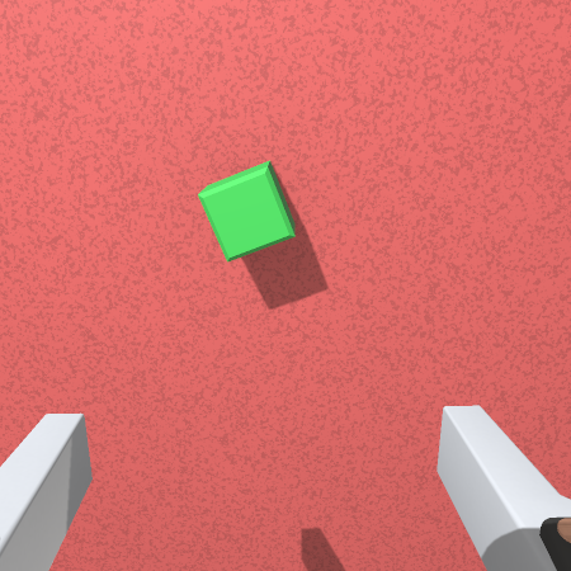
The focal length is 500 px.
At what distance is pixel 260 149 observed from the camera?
18.0cm

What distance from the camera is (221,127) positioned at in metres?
0.177

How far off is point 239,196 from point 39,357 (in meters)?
0.115

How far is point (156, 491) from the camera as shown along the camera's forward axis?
0.230 m

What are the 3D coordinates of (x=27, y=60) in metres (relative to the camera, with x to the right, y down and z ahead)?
(-0.089, -0.078, 0.170)

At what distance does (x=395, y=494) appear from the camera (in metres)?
0.229

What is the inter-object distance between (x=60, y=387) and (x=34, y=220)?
72 millimetres

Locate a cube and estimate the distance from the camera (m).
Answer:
(248,211), 0.163 m

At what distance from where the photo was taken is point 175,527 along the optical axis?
0.236m

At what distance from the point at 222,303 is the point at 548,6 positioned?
153mm

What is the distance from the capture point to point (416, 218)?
0.188 m

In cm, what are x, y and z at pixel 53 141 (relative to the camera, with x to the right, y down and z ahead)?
(-8.4, -5.2, 17.9)

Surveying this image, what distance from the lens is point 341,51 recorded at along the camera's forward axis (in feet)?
0.555

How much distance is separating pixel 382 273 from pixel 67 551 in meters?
0.197

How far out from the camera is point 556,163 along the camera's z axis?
0.181 metres
